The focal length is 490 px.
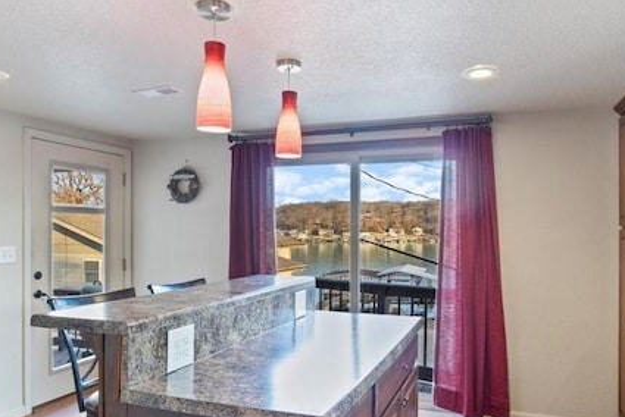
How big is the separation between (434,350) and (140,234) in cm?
289

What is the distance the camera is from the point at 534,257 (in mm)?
3363

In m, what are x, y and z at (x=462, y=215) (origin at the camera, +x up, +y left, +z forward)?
(-0.05, -1.08, 3.44)

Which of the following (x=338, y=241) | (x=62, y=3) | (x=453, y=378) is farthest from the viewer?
(x=338, y=241)

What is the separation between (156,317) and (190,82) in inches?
68.3

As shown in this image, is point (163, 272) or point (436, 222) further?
point (163, 272)

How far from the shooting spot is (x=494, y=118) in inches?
137

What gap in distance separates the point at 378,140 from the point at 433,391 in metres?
1.97

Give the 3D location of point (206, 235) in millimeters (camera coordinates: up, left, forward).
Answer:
(-254, 950, 4457)

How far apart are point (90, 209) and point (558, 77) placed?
12.2ft

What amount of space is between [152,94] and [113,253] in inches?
77.5

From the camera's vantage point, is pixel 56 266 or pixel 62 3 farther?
pixel 56 266

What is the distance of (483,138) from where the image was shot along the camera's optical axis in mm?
3429

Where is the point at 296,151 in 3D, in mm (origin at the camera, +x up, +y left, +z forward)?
(247, 68, 2189)

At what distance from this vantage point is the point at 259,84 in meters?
2.85

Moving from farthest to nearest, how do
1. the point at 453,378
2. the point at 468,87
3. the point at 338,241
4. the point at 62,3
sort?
the point at 338,241 > the point at 453,378 > the point at 468,87 > the point at 62,3

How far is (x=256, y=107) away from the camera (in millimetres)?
3403

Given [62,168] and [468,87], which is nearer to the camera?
[468,87]

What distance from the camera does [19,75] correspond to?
2765mm

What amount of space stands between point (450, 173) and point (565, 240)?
915 millimetres

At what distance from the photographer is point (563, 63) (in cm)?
242

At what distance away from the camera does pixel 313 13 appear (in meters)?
1.94

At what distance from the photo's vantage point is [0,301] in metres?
3.53
